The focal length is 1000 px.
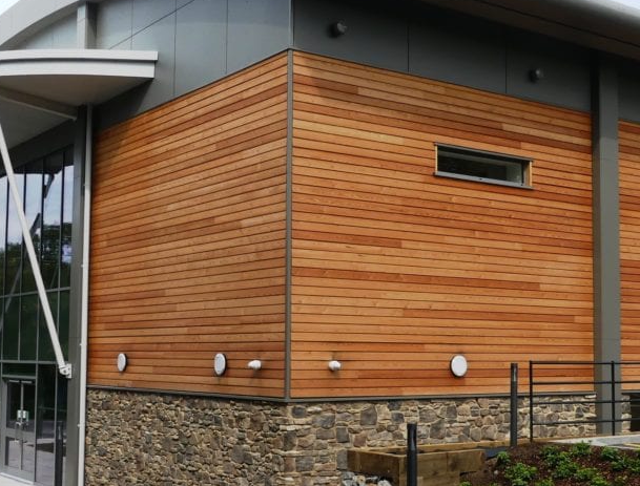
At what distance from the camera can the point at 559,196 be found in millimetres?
15058

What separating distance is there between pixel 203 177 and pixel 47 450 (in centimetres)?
756

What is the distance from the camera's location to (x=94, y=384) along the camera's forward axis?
1669cm

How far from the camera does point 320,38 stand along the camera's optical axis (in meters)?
12.8

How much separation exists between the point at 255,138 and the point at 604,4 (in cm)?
538

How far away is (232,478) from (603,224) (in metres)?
6.79

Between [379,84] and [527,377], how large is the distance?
4.73 metres

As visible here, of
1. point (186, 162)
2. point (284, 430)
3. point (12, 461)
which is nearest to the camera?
point (284, 430)

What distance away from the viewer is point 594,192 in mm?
15471

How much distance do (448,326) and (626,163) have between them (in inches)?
183

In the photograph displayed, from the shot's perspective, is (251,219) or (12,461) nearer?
(251,219)

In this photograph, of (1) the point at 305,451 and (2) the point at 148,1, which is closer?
(1) the point at 305,451

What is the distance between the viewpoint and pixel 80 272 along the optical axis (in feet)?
55.8

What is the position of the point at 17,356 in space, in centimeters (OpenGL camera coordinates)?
(-616, -231, -2044)

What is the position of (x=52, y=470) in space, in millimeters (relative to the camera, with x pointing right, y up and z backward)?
(-4945, -4206, -18581)

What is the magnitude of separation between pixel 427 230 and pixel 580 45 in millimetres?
4295

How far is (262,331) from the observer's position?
12608 mm

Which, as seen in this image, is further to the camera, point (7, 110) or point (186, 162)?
point (7, 110)

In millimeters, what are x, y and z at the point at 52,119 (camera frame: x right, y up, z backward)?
(-4849, 2245, -18106)

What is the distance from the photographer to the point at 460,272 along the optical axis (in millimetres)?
13782

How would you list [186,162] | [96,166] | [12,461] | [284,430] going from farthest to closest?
1. [12,461]
2. [96,166]
3. [186,162]
4. [284,430]

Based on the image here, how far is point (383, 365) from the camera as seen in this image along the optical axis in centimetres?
1291

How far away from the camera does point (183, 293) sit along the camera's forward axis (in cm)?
1433
